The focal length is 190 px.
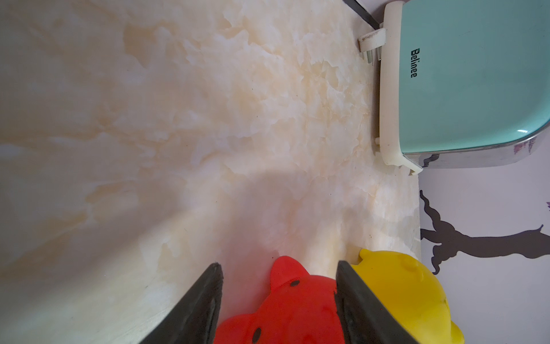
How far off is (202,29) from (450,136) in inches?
12.65

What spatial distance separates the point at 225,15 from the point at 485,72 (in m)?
0.32

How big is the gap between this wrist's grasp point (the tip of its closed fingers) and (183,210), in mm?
68

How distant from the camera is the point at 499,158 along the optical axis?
0.914 ft

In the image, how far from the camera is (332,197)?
241 mm

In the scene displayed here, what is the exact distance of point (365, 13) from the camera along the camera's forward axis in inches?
13.21

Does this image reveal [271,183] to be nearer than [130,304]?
No

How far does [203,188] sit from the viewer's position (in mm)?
129

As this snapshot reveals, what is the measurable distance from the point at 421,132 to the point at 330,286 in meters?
0.27

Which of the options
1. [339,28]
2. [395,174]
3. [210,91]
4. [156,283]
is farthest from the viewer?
[395,174]

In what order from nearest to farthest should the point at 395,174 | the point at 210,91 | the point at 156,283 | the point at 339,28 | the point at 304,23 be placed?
the point at 156,283
the point at 210,91
the point at 304,23
the point at 339,28
the point at 395,174

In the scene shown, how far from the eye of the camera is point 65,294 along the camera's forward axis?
0.09 metres

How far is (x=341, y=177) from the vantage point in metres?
0.26

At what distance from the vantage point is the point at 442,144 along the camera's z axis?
0.27m

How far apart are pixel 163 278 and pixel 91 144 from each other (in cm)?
7.7

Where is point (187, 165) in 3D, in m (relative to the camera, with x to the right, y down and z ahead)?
(-0.057, 0.000, 0.122)

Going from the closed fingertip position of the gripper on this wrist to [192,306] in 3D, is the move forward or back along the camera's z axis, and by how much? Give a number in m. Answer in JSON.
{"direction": "back", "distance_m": 0.029}

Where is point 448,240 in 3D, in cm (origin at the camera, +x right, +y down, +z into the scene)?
(52.7, 22.0, 59.3)

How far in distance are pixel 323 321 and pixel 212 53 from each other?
17.1cm

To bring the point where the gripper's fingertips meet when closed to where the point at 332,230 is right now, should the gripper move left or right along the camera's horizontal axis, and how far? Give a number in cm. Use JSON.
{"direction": "right", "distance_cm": 6.8}

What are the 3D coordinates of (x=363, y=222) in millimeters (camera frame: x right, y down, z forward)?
(134, 84, 303)

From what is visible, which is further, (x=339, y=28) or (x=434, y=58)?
(x=434, y=58)

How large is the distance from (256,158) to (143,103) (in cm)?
8.3

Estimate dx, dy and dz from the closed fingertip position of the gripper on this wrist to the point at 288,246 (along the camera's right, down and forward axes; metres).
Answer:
(0.010, 0.023, 0.090)

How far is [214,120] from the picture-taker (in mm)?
134

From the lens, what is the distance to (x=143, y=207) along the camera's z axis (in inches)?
4.16
